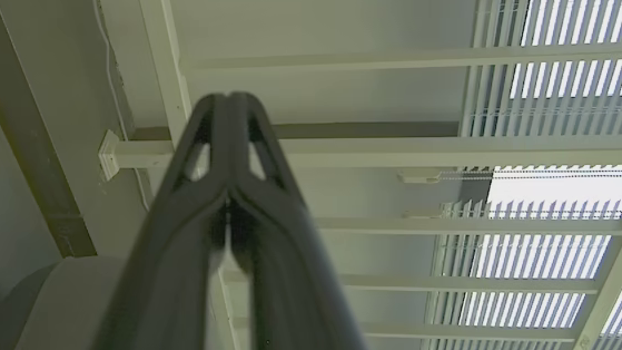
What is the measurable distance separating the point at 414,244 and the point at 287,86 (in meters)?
0.42

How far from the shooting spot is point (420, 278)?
1.22m

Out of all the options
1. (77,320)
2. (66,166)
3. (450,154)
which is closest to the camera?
(77,320)

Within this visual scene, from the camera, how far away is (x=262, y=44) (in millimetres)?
1064

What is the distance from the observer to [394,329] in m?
1.32

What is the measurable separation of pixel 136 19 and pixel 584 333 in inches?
43.09

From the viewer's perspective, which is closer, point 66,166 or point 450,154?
point 66,166

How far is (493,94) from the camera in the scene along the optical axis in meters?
1.00

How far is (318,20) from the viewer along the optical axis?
3.374 feet

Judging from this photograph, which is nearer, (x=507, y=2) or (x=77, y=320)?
(x=77, y=320)

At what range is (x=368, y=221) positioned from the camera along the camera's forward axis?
1.10 metres

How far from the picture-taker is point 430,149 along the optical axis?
3.174ft

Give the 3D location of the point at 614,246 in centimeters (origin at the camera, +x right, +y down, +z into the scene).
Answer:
(54.2, 12.3, 112.0)

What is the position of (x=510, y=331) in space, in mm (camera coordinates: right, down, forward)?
(408, 321, 1297)

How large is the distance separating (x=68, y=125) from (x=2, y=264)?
22.3 cm

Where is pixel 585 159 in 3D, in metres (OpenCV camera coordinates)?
(0.439, -0.030, 0.976)

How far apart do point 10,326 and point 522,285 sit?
0.95 meters

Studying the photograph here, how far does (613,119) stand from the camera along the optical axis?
1.05 m

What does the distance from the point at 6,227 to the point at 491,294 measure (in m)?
0.96

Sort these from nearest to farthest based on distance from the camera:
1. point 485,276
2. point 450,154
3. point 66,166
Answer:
point 66,166, point 450,154, point 485,276

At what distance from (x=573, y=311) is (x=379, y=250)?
42.5 centimetres

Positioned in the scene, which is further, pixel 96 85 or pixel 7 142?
pixel 96 85

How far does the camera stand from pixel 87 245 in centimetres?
90.8
